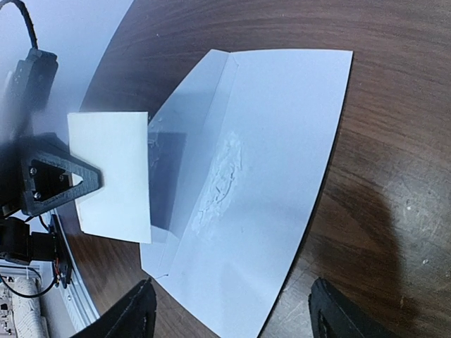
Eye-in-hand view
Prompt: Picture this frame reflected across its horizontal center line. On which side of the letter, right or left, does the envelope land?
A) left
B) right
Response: B) right

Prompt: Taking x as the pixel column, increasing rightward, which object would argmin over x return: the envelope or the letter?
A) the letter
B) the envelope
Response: A) the letter

